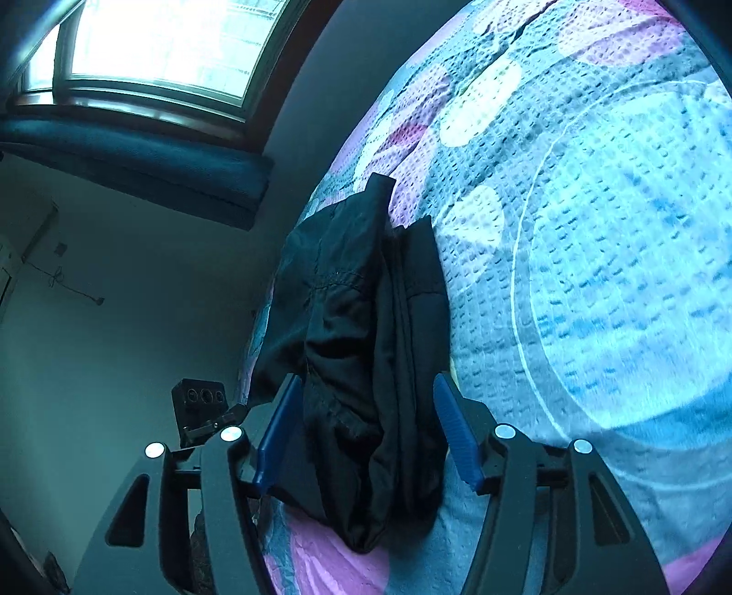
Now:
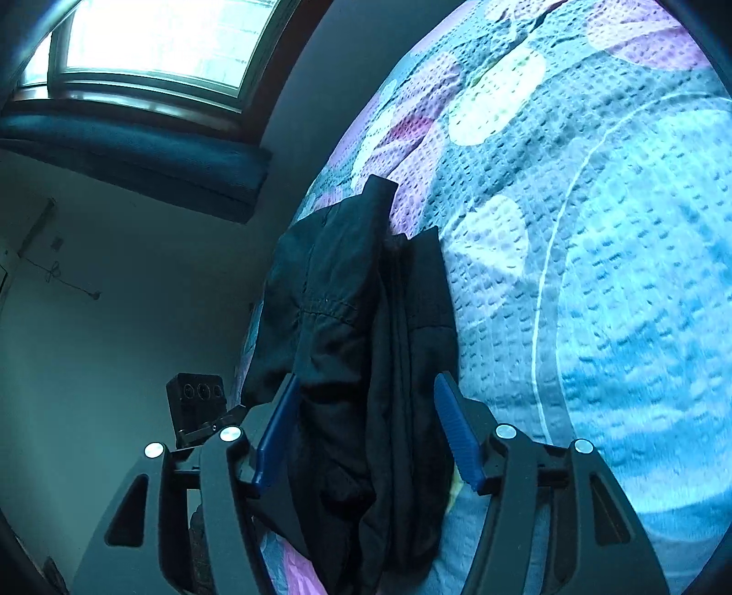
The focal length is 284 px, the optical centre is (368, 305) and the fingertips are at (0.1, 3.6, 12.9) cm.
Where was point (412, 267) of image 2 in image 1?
[410, 249]
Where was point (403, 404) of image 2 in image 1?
[405, 354]
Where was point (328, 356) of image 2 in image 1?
[339, 318]
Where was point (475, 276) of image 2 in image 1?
[462, 251]
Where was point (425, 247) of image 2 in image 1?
[420, 233]
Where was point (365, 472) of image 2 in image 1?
[373, 416]
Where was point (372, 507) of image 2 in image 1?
[380, 446]
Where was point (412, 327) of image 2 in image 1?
[410, 294]
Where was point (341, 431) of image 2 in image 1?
[351, 380]
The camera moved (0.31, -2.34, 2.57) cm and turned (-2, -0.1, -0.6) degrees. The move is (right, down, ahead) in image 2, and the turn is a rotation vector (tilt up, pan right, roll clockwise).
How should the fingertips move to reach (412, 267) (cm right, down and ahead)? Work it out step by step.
Same point in image 1: (410, 249)
Lens distortion: small
Corrected for the turn = (410, 249) rotated by (2, 0.1, 0.6) degrees = (411, 239)
Parallax in y = 239 - 267 = -28 px
Pixels from centre = 239 - 305 = -66 px
Depth = (focal length * move down - pixels from centre * move ahead) / parallax = (284 * (-2.34) - (-66) * 2.57) / (-28) = (-664.56 - (-169.62)) / (-28) = -494.94 / (-28) = 17.7 cm
Right of the camera = (x - centre x) * depth / focal length = (412 - 368) * 17.7 / 284 = 2.7 cm
Down from the camera = (y - centre y) * depth / focal length = (267 - 305) * 17.7 / 284 = -2.4 cm
Offset = (right, down, depth) - fingertips = (2.7, -2.4, 17.7) - (0.1, 3.6, 12.9) = (2.6, -6.0, 4.8) cm
Would the fingertips close on that exact spot? no
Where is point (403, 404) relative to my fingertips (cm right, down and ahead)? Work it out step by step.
Same point in image 1: (405, 354)
Lens distortion: small
Corrected for the turn = (405, 354) rotated by (2, 0.1, 0.6) degrees = (405, 344)
Parallax in y = 344 - 404 = -60 px
Pixels from centre = 344 - 305 = 39 px
Depth = (focal length * move down - pixels from centre * move ahead) / parallax = (284 * (-2.34) - 39 * 2.57) / (-60) = (-664.56 - 100.23) / (-60) = -764.79 / (-60) = 12.7 cm
Right of the camera ≈ 1.6 cm
Down from the camera ≈ 4.7 cm
Offset = (right, down, depth) - fingertips = (1.6, 4.7, 12.7) - (0.1, 3.6, 12.9) = (1.5, 1.1, -0.2) cm
Would the fingertips close on that exact spot? yes
